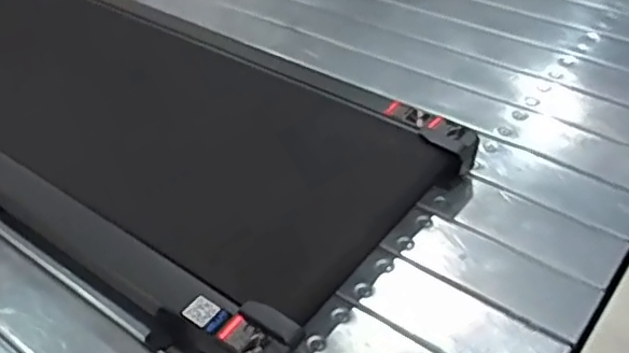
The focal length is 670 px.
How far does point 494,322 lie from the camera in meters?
0.835

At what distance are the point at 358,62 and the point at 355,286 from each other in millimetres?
617

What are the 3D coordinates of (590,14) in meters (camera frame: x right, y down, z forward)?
(0.567, -0.335, 1.473)

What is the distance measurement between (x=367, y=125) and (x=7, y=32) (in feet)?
2.184

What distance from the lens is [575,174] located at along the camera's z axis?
40.31 inches

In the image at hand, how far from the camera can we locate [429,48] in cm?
137.2

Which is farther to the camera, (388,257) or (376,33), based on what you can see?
(376,33)

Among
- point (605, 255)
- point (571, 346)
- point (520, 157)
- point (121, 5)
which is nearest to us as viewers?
point (571, 346)

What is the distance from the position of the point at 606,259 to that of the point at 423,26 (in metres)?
0.777

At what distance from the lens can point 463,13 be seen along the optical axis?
1.702m

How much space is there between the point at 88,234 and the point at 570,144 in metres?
0.761

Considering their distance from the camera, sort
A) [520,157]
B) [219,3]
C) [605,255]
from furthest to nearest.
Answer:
[219,3]
[520,157]
[605,255]

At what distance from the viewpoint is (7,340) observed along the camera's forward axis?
0.785 metres

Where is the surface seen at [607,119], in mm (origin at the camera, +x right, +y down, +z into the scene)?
(491, -95, 1201)

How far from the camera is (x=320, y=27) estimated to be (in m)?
1.438

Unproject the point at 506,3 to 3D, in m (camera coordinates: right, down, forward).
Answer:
(0.434, -0.394, 1.601)

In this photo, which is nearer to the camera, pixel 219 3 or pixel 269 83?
pixel 269 83

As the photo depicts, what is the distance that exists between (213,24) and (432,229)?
0.831 m

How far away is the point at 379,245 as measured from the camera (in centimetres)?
90.9

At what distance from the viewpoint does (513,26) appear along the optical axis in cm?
161.3

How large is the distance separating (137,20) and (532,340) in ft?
2.748

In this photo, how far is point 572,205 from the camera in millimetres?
974

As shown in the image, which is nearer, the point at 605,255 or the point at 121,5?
the point at 605,255
